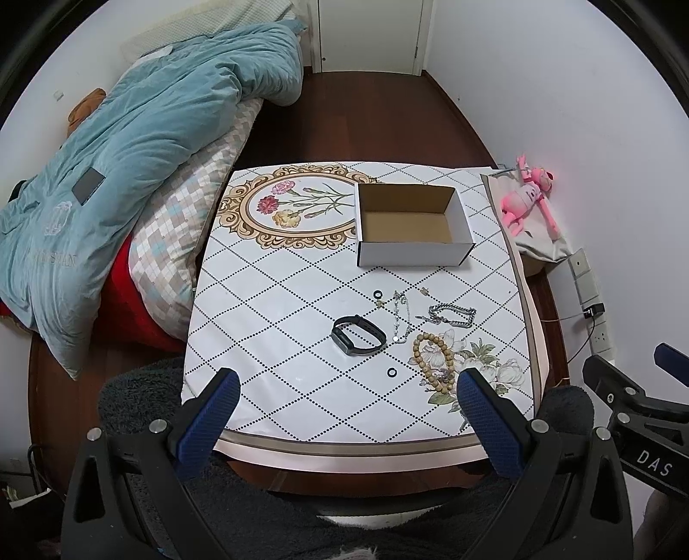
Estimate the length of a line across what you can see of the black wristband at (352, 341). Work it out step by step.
Actual span: about 5.6 cm
Opposite edges: (344, 353), (368, 321)
Span in pixels = sqrt((368 - 344)^2 + (353 - 321)^2) = 40 px
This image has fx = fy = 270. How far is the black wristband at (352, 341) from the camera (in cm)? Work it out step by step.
Depth = focal length * actual span / span in pixels = 270 * 5.6 / 40 = 37.8 cm
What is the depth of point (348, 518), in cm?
28.0
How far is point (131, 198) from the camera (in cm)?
35.0
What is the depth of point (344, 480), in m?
0.650
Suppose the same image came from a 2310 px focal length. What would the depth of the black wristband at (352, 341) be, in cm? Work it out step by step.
Depth = focal length * actual span / span in pixels = 2310 * 5.6 / 40 = 323.4 cm
